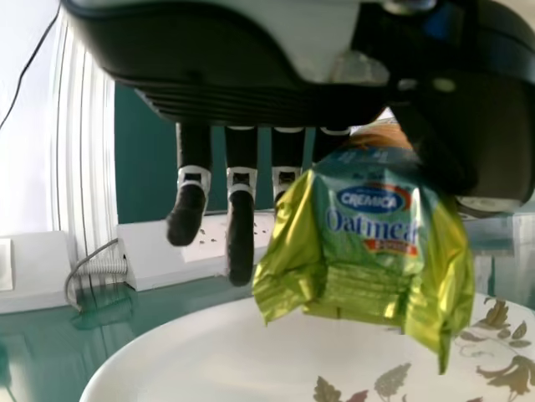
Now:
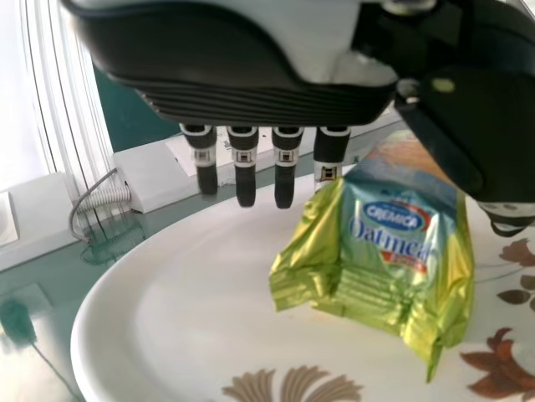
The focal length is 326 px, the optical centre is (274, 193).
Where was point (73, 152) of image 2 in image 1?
[79, 216]
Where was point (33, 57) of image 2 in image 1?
[59, 116]
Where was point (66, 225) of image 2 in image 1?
[61, 288]
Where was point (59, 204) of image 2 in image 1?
[58, 265]
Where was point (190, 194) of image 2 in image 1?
[183, 280]
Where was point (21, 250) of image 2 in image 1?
[13, 300]
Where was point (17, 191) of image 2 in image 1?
[19, 241]
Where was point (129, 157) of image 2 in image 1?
[131, 230]
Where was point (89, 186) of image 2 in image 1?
[89, 252]
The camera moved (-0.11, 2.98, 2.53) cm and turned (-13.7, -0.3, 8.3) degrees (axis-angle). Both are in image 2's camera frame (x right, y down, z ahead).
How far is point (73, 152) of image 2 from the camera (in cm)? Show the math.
In image 1: (79, 216)
Lens distortion: too large to triangulate
Depth ≈ 40.7 cm
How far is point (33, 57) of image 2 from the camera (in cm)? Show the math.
In image 1: (59, 116)
Lens distortion: too large to triangulate
Depth ≈ 36.7 cm
